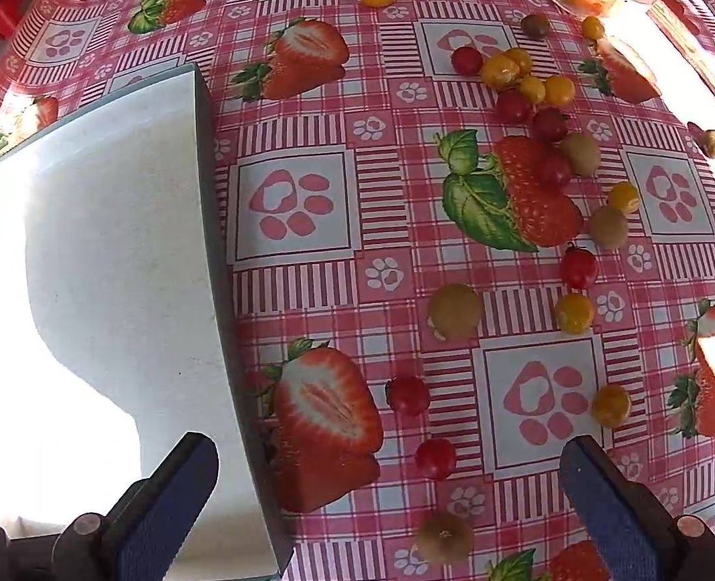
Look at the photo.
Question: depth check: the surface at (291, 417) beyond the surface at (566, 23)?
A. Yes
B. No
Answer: B.

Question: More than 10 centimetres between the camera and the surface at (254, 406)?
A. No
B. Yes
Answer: B.

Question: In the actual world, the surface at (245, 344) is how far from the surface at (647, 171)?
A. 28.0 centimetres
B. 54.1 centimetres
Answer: A.

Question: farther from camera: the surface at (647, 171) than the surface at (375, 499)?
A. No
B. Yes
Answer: B.

